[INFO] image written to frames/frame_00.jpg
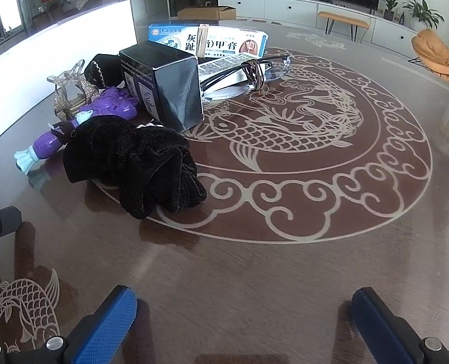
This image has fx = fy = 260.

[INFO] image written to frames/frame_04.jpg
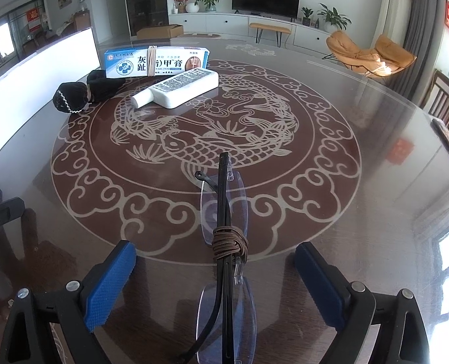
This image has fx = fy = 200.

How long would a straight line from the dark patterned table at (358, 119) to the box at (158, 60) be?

It comes to 11.1 in.

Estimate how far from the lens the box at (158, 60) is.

8.8 in, roughly.

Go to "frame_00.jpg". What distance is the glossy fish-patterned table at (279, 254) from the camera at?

4.8 in or so.

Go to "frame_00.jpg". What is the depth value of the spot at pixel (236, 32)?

About 10.6 in.

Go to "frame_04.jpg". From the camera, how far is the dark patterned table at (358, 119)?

Around 8.9 in.

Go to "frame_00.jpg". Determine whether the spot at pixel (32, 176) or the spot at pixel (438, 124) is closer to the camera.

The nearer one is the spot at pixel (32, 176).

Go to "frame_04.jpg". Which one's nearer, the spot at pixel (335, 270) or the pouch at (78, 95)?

It's the spot at pixel (335, 270).

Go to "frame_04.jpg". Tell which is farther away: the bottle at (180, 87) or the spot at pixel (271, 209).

The farther one is the bottle at (180, 87).

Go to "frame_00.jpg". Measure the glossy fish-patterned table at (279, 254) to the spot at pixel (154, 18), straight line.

I get 175.9 in.

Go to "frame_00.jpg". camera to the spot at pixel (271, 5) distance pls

Somewhere near 91.2 in.

